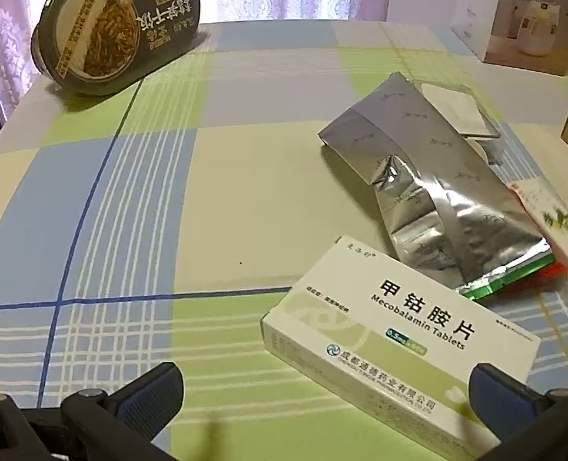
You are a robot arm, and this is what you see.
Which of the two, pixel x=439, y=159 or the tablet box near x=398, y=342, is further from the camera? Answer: Pixel x=439, y=159.
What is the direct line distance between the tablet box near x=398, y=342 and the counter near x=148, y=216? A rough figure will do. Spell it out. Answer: Eighteen centimetres.
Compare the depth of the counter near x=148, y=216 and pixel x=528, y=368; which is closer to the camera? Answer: Pixel x=528, y=368.
